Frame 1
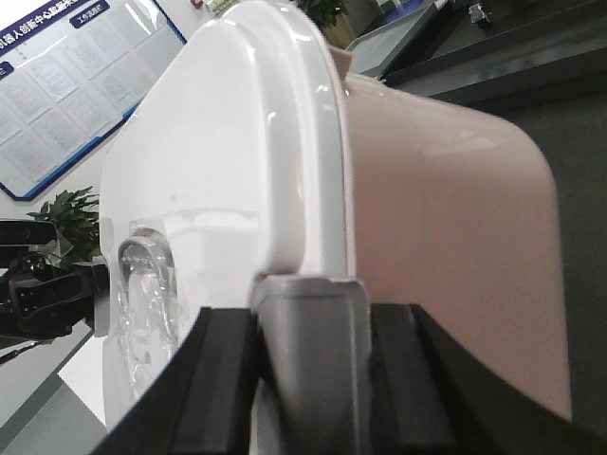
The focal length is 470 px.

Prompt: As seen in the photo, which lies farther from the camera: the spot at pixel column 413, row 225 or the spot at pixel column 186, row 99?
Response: The spot at pixel column 186, row 99 is further away.

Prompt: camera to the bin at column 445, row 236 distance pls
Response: Roughly 15 cm.

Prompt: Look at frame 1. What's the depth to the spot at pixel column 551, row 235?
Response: Its depth is about 21 cm.

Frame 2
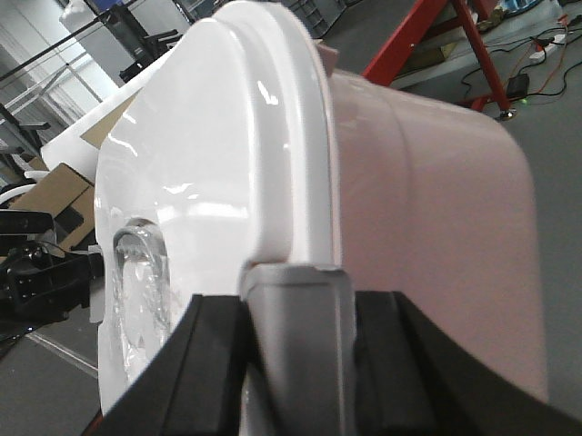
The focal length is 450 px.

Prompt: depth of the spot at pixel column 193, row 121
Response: 14 cm or so.

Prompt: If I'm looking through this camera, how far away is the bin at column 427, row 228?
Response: I'd say 14 cm.

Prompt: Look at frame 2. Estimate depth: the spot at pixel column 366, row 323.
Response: About 9 cm from the camera.

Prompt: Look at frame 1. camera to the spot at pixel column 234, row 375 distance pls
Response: Close to 8 cm.

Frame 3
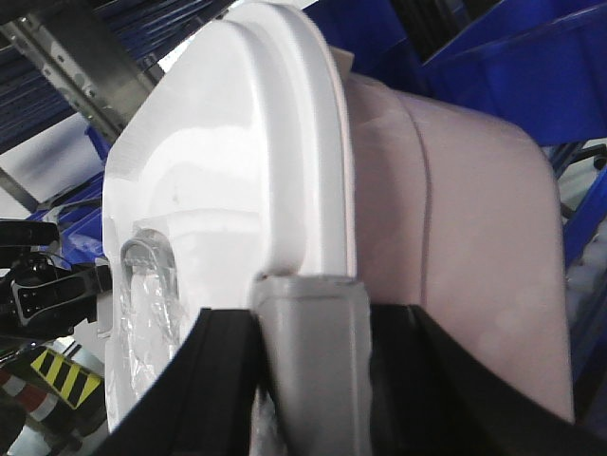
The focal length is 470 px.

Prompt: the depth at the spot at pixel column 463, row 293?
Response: 14 cm, roughly.

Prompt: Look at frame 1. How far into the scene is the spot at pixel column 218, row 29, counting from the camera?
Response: Close to 16 cm.

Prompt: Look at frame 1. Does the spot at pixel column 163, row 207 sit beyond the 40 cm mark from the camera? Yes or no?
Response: No

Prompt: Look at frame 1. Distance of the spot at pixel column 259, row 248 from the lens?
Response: 12 cm or so.

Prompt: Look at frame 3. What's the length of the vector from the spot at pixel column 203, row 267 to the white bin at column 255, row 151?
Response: It comes to 5 cm.

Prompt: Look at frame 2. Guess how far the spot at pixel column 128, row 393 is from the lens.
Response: 7 cm, roughly.

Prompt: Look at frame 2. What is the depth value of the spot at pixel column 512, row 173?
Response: It's roughly 21 cm from the lens.

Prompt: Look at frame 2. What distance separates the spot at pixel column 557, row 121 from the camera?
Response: 158 cm from the camera.

